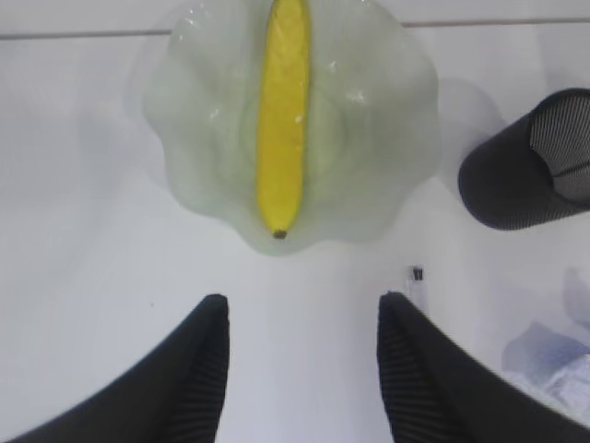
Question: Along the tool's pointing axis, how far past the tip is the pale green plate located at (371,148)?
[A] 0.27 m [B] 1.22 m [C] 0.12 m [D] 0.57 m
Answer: A

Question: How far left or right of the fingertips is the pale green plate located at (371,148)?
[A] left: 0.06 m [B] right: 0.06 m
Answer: B

